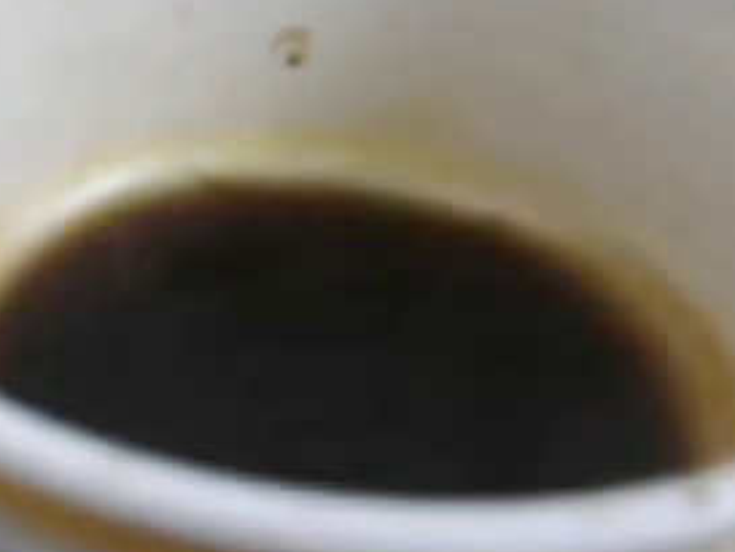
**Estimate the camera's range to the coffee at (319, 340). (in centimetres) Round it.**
10

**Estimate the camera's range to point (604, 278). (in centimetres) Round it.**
10

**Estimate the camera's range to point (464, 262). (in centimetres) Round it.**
11

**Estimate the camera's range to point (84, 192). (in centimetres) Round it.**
10

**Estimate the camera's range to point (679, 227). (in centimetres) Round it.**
10

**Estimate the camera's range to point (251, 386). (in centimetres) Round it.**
10

